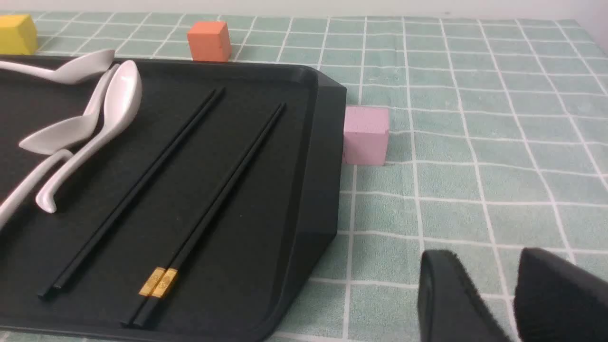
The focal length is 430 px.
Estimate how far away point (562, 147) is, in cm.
35.7
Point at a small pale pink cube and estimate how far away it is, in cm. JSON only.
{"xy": [365, 135], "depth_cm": 32.4}
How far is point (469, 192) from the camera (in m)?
0.321
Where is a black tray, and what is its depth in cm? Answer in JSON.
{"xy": [323, 156], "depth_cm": 30.6}
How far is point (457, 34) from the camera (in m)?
0.516
